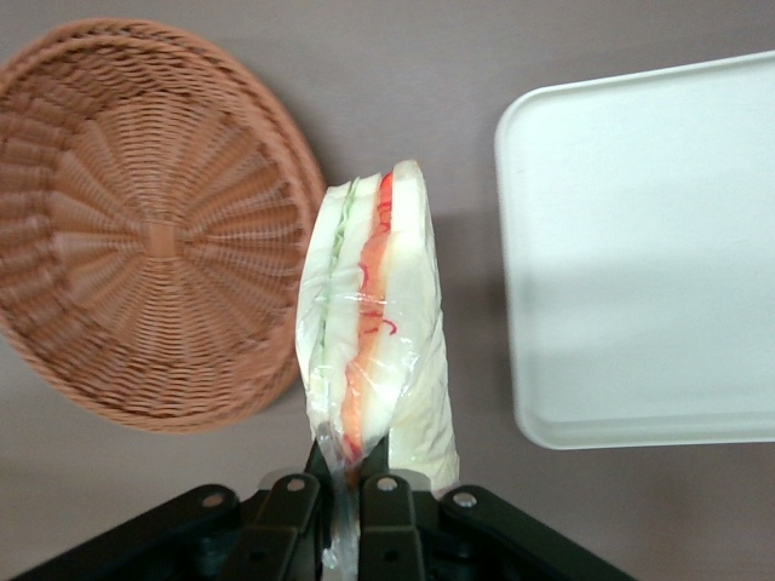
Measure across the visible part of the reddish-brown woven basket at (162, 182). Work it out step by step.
True span ≈ 28.4 cm
Opposite edges: (161, 26), (161, 430)
Span in the image = 430 - 26 = 404 px
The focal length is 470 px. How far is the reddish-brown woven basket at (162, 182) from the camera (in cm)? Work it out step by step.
Distance = focal length × true span / span in the image = 470 × 28.4 / 404 = 33.0 cm
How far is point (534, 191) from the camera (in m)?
0.33
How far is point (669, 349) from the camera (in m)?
0.34
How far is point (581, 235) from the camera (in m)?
0.34
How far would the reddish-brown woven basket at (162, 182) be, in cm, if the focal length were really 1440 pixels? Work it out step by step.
Distance = focal length × true span / span in the image = 1440 × 28.4 / 404 = 101.2 cm
